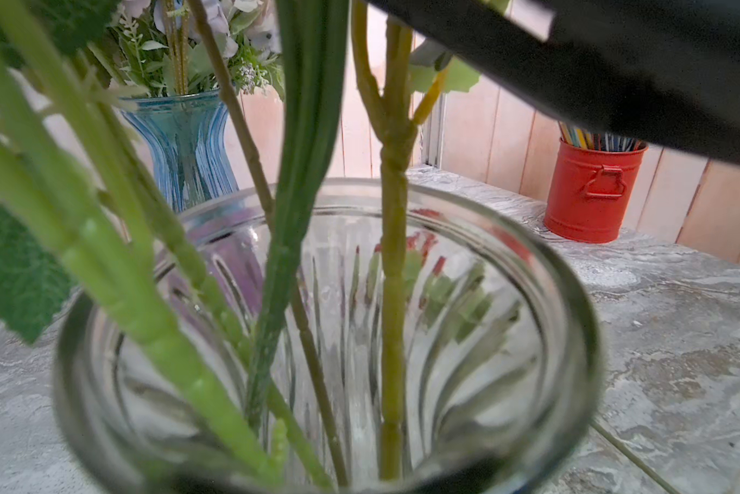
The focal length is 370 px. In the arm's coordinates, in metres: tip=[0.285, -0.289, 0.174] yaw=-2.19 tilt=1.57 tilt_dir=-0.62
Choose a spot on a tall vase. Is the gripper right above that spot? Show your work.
Tall vase: at (179, 124)
Where the gripper would land: below the image
Error right in the image ≈ -0.118 m
Error up in the image ≈ 0.224 m
Image right, in the arm's axes = (cos(yaw), sin(yaw)) = (cos(-2.19), sin(-2.19)) = (-0.580, -0.814)
Image up, in the arm's axes = (-sin(yaw), cos(yaw)) = (0.814, -0.580)
Move = error right × image right + error up × image up = -0.118 × (-0.580, -0.814) + 0.224 × (0.814, -0.580) = (0.251, -0.034) m
Target = tip + move = (0.285, -0.289) + (0.251, -0.034) = (0.536, -0.323) m
Distance to move = √(0.251² + (-0.034)²) = 0.253 m
Lined up (within 0.02 m)? 0.253 ≥ 0.02, so no
